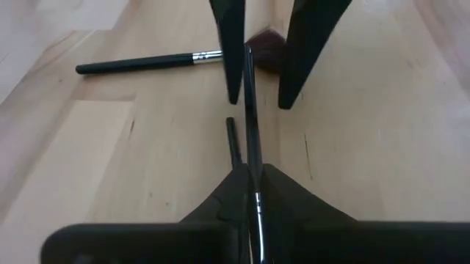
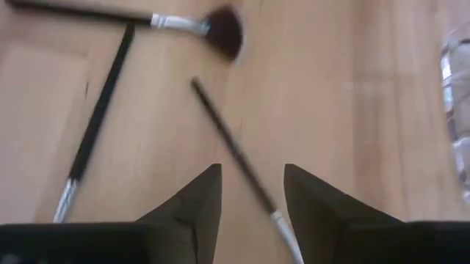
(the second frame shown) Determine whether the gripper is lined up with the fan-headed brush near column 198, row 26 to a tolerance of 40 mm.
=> no
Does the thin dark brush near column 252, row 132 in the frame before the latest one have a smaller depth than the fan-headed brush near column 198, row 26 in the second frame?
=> yes
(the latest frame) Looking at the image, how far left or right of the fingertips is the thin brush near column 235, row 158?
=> left 9 mm
